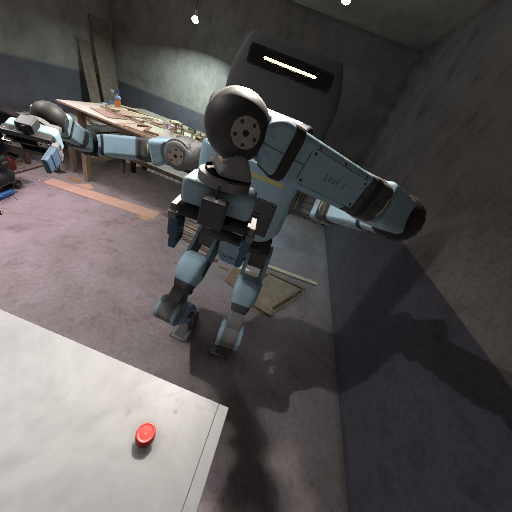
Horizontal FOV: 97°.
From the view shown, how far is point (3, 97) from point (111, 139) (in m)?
3.211

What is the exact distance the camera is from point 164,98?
3.778 metres

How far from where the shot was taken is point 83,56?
10.438 feet

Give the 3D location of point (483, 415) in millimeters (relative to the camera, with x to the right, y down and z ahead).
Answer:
(759, 532, 749)

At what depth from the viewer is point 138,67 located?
3.638 m

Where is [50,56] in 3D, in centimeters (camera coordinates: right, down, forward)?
(-262.6, -254.9, 286.8)

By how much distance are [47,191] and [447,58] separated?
4167 millimetres

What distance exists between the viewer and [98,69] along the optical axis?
338.3cm

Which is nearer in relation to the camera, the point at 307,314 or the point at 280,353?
the point at 280,353

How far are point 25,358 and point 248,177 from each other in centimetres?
58.3

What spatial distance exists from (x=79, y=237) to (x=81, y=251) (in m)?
0.209

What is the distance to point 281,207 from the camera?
0.836 metres

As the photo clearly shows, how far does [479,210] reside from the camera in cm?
108.2

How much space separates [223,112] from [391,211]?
0.314 metres

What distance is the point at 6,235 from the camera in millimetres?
1786

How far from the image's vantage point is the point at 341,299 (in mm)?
2193

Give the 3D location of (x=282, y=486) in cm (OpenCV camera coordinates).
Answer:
(13.2, 114.6, 111.6)

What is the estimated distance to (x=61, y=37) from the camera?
289.9cm

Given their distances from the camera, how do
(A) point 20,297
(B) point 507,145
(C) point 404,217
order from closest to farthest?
(C) point 404,217 → (B) point 507,145 → (A) point 20,297

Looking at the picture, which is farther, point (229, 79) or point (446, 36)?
point (446, 36)

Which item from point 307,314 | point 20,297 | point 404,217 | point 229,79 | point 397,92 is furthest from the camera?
point 397,92

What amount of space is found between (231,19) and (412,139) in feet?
9.838

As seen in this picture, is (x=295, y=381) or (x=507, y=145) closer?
(x=507, y=145)
